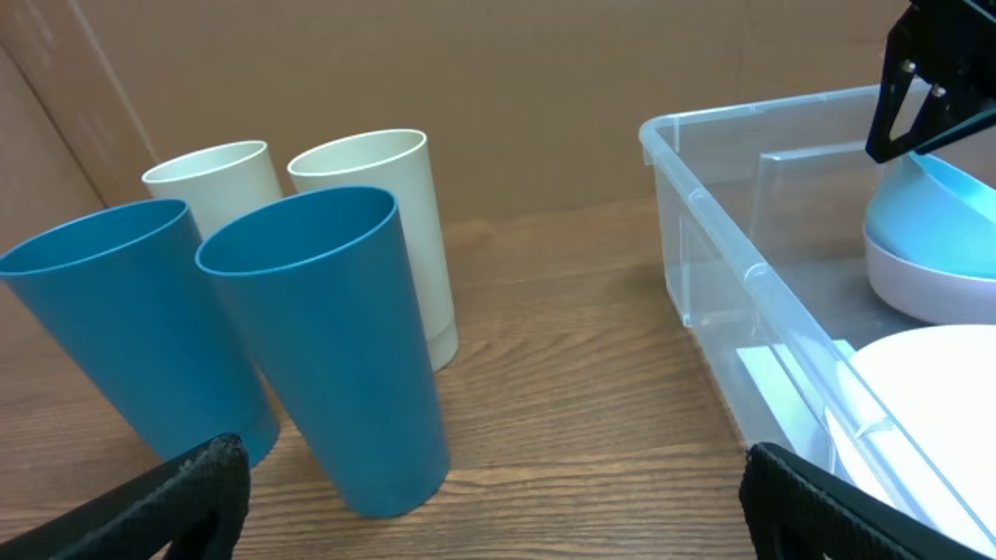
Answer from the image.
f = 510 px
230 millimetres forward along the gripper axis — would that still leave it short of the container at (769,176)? yes
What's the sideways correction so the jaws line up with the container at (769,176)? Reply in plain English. Approximately 209 millimetres right.
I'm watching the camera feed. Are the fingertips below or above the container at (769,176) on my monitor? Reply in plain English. The fingertips appear below the container at (769,176) in the 2D image.
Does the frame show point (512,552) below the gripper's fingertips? Yes.
